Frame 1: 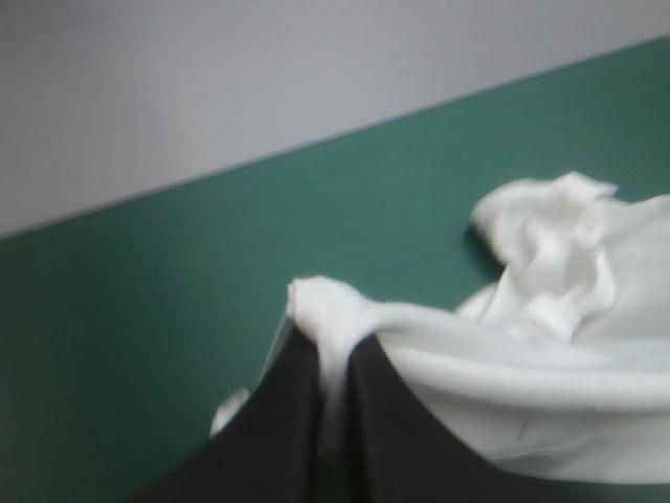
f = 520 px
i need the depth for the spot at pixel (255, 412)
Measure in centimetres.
8.0 centimetres from the camera.
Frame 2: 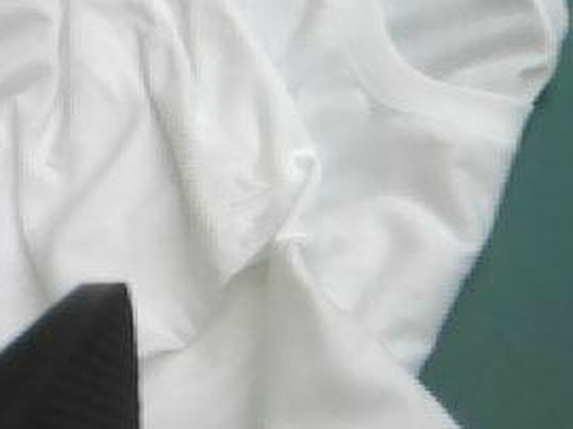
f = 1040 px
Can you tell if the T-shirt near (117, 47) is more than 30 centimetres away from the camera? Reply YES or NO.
YES
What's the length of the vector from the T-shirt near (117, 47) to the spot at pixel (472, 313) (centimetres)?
They're about 19.2 centimetres apart.
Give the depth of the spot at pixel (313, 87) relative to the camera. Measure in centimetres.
The spot at pixel (313, 87) sits about 44.8 centimetres away.
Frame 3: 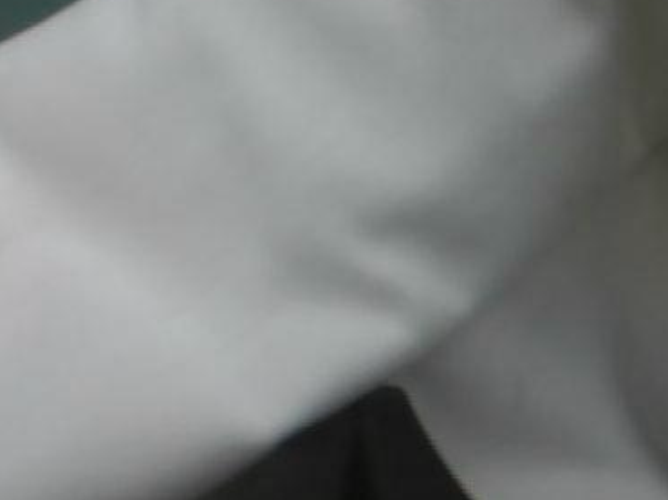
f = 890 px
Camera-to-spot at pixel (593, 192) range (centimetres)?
Roughly 14.8 centimetres.
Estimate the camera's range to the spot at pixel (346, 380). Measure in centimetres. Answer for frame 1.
The spot at pixel (346, 380) sits about 10.1 centimetres away.
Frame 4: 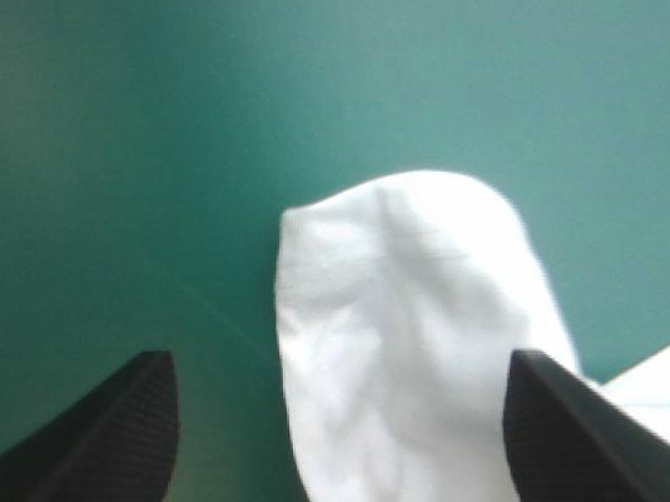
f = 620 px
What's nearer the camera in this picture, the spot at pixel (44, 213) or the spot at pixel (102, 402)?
The spot at pixel (102, 402) is nearer.
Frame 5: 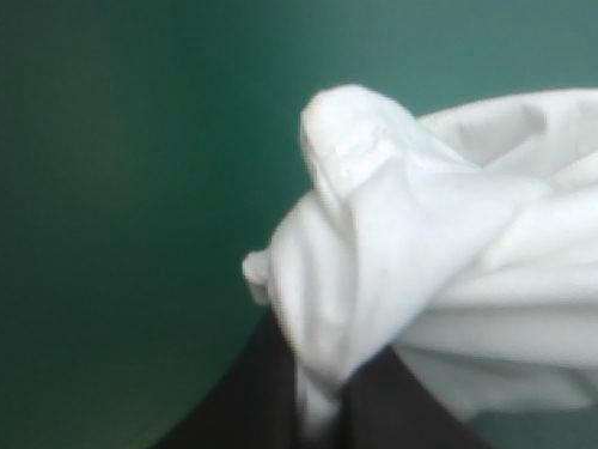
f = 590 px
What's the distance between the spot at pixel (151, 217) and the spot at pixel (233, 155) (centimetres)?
About 5.0 centimetres apart.
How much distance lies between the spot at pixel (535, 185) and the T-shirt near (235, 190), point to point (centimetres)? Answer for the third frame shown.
Just about 4.8 centimetres.
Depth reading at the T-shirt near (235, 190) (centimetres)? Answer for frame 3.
Close to 13.2 centimetres.
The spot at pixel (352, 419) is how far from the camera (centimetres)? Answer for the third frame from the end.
I'd estimate 10.6 centimetres.
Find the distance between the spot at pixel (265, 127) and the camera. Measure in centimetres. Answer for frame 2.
Estimated at 43.7 centimetres.
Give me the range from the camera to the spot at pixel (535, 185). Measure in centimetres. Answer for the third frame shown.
The spot at pixel (535, 185) sits about 14.2 centimetres away.
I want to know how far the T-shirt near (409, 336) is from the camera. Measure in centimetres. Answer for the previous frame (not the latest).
Maybe 19.4 centimetres.
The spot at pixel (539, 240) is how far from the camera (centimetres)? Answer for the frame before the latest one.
Roughly 19.1 centimetres.
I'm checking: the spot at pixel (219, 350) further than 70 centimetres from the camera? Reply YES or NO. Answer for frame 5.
NO
